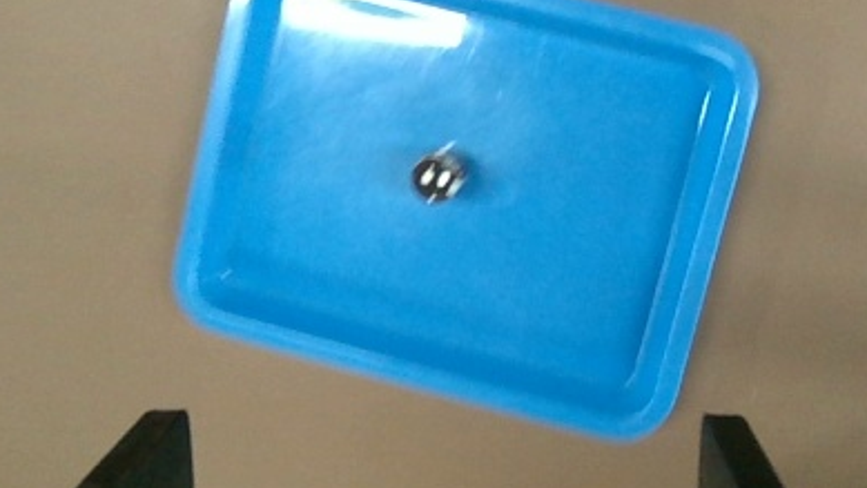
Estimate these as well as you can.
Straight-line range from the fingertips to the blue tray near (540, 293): 414 millimetres.
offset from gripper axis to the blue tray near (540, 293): Right by 37 millimetres, then down by 77 millimetres.
